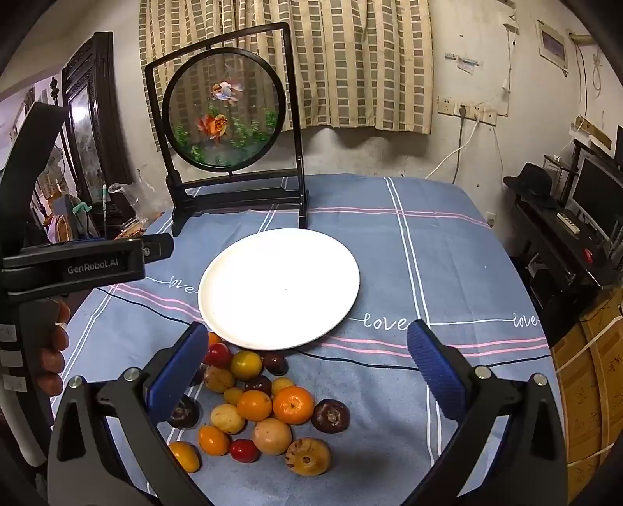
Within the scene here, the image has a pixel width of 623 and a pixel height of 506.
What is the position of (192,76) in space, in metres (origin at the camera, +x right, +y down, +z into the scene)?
(-0.254, -0.389, 0.368)

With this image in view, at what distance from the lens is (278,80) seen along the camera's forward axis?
38.6cm

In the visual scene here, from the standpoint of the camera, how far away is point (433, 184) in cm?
60.8

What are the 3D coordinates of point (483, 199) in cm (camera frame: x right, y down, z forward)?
(96.8, -30.4, 104.5)

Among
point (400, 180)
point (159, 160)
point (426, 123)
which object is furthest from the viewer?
point (159, 160)

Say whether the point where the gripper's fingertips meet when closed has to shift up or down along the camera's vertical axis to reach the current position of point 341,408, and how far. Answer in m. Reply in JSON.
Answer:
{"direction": "down", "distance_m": 0.132}

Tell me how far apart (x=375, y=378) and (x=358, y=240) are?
0.885ft

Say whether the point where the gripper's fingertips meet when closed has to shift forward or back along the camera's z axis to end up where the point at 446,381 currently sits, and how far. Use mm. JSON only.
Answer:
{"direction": "back", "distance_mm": 61}

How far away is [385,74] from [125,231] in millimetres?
1587

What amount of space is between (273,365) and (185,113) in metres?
0.54

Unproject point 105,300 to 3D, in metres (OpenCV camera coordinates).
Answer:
(-0.441, 0.100, 0.372)

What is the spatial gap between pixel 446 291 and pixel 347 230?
23.4cm

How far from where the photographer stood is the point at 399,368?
25.9 cm

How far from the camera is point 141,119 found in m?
1.05

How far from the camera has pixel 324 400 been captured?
0.758 ft

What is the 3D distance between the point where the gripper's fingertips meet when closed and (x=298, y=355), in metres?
0.19

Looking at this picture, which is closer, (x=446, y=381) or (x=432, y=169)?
(x=446, y=381)

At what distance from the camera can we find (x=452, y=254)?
0.39 metres

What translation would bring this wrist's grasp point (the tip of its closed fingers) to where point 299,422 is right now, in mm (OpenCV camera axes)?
(-10, 140, 77)

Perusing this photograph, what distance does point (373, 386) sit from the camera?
24.8 centimetres

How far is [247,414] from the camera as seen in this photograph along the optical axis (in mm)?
207

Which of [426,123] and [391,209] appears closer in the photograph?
[391,209]

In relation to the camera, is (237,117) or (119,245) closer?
(119,245)

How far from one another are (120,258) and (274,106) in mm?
452

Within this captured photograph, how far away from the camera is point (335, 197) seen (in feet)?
1.96

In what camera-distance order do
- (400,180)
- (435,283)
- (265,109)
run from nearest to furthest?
(435,283), (265,109), (400,180)

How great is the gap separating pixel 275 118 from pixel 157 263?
410 millimetres
